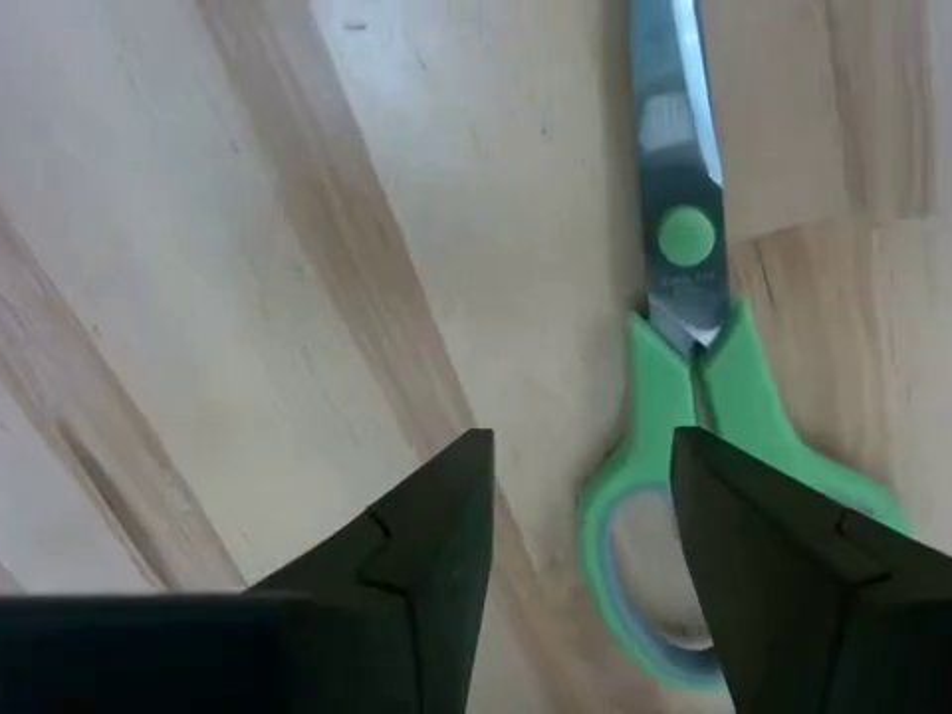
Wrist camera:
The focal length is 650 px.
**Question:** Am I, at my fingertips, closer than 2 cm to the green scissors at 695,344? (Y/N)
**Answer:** N

